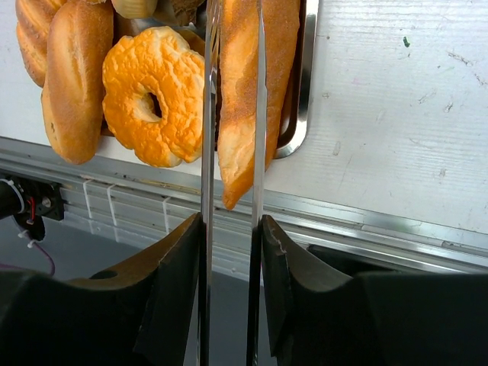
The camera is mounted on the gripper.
Q: Would you agree or disagree with calling it a mistake to say the doughnut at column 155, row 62 is left of the gripper from the camera's view?
A: disagree
Q: From the camera's view, to catch the doughnut before it topples sideways into the baguette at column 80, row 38, put the support on its right or left side?
A: left
Q: Between the baguette and the image centre, which has the larger pixel x-coordinate, the centre or the object?
A: the centre
